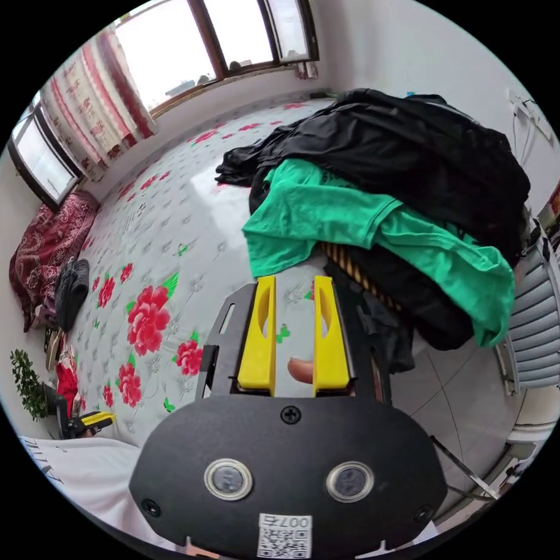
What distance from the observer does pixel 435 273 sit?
0.615ft

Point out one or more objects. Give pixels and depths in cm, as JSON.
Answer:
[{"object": "green garment", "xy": [357, 227], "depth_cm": 25.2}]

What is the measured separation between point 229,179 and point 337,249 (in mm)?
463

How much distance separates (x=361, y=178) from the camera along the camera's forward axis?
23.4cm

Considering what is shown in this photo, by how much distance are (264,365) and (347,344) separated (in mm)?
37

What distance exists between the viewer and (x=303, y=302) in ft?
1.030

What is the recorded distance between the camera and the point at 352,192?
0.252 meters

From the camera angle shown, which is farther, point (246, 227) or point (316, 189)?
point (246, 227)

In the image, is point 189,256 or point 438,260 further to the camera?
point 189,256

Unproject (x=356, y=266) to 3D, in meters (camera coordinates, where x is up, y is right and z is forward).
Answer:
(0.024, 0.135, 0.285)

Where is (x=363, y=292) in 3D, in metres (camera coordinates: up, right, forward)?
(-0.021, 0.144, 0.276)

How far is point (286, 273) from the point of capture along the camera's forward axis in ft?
1.136

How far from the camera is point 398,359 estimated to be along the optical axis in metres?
0.230

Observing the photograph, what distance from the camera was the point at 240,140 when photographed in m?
0.721

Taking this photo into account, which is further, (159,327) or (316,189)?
(159,327)

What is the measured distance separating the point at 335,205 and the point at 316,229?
0.055 meters

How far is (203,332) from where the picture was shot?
32.2 cm

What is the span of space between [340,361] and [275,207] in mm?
325
